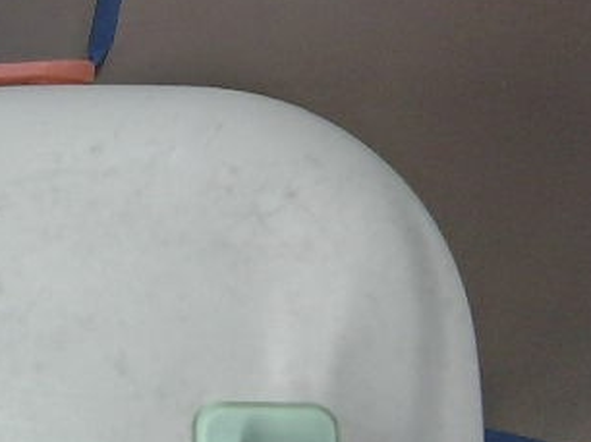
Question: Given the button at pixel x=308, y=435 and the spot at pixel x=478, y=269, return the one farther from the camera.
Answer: The spot at pixel x=478, y=269, I'd say.

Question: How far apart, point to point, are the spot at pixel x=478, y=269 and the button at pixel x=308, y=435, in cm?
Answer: Somewhere around 19.3 centimetres.

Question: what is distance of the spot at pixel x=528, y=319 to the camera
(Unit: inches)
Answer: The depth is 13.4 inches.

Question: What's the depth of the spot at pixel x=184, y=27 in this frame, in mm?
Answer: About 345 millimetres.

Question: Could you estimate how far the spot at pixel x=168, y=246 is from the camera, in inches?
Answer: Its depth is about 6.4 inches.

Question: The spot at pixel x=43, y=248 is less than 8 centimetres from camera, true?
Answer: No.

